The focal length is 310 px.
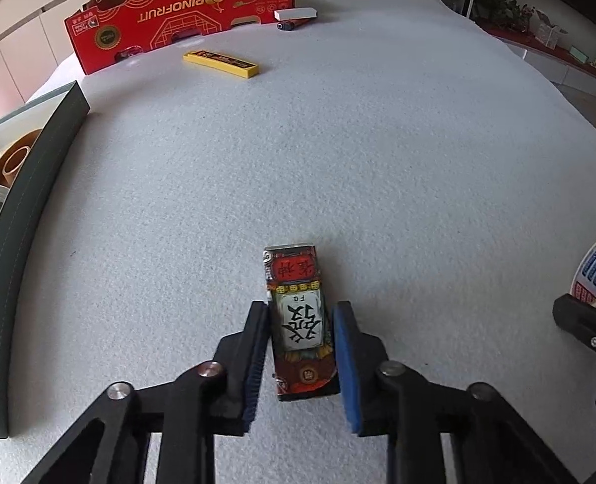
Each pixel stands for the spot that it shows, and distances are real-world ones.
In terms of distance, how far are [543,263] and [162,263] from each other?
0.21 m

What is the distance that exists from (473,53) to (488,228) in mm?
304

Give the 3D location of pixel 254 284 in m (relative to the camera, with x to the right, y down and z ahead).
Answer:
(-0.020, 0.019, 0.136)

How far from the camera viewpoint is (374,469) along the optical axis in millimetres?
93

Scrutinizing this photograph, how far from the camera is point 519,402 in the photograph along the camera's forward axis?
0.330 ft

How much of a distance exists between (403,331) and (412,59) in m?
0.28

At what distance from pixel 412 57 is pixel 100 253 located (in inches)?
13.15

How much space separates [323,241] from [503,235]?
0.11 meters

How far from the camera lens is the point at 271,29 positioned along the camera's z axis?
305mm

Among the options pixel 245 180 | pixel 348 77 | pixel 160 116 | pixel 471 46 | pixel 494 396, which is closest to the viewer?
pixel 494 396

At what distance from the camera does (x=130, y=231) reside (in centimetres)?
15.2

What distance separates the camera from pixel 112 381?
0.11 metres

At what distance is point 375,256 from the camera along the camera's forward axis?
0.14 m

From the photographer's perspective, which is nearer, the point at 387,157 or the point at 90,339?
the point at 90,339

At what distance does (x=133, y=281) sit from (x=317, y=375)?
3.87 inches

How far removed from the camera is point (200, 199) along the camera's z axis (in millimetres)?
163

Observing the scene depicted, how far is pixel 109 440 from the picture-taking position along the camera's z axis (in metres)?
0.05

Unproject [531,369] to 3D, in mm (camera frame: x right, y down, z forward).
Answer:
(115, 64, 108)

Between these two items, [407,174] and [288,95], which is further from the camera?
[288,95]

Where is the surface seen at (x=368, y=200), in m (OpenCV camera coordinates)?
(0.038, -0.023, 0.162)

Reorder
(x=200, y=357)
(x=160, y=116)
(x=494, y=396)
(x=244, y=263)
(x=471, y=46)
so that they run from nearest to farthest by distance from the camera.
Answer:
(x=494, y=396), (x=200, y=357), (x=244, y=263), (x=160, y=116), (x=471, y=46)

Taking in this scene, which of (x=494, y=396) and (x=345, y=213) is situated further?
(x=345, y=213)

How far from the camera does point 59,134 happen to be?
176 mm
